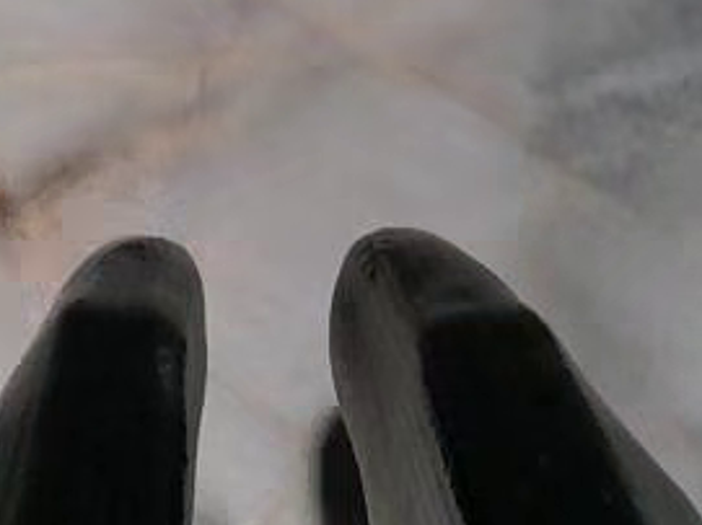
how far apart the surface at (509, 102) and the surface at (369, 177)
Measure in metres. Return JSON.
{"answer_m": 0.096}
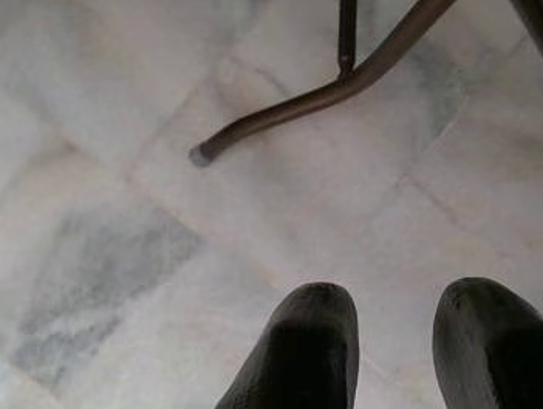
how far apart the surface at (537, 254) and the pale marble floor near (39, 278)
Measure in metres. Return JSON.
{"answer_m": 0.551}
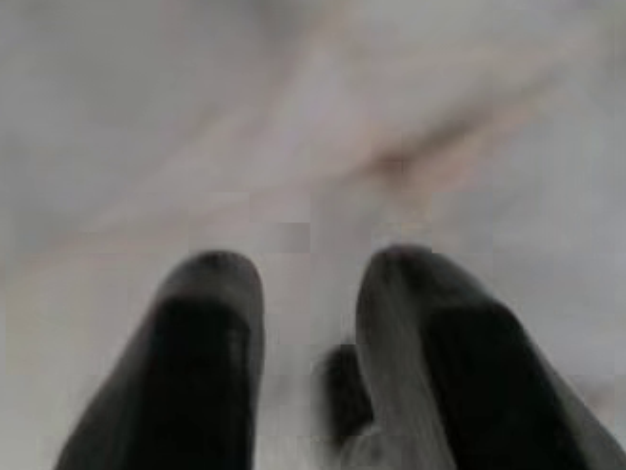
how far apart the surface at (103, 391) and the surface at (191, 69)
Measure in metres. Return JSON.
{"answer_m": 0.662}
